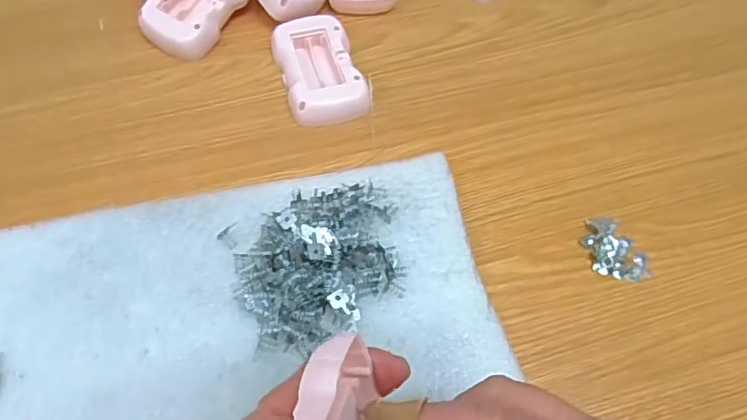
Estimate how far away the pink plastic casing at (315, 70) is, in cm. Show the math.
Edge pixels: (304, 17), (338, 122)
Actual span ≈ 7.7 cm
Span in the image = √((338 − 304)² + (122 − 17)²) = 110 px
Focal length ≈ 570 px
Distance from the camera = focal length × actual span ÷ span in the image = 570 × 7.7 ÷ 110 = 39.9 cm
